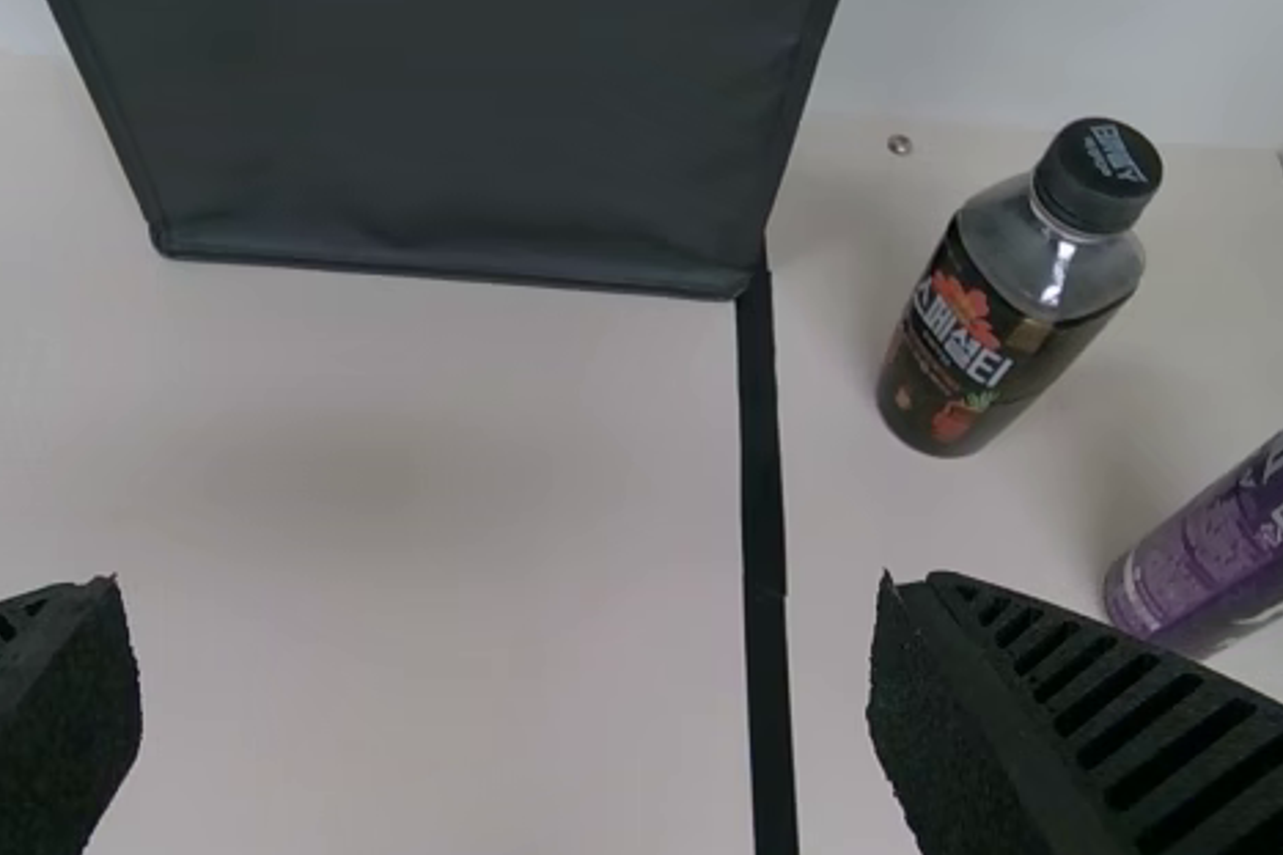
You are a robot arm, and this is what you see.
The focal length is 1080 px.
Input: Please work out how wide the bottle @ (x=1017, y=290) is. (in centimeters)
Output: 7.3 centimeters.
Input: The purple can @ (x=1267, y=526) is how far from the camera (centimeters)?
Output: 38.4 centimeters.
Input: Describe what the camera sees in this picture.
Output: Two dark gripper fingers reach in from the lower corners over a pale, flat surface. A dark fabric-like object is at the top, and a strip of black runs down from near its corner. On the right are a dark-capped bottle with a colourful Korean label and a purple container that is partly out of frame.
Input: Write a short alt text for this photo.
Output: A robot gripper over a pale surface with a dark fabric item, a black strip and two drink containers.
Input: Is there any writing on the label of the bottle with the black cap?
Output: Yes, large Korean lettering.
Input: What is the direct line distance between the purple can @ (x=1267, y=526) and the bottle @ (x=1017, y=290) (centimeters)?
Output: 12.3 centimeters.
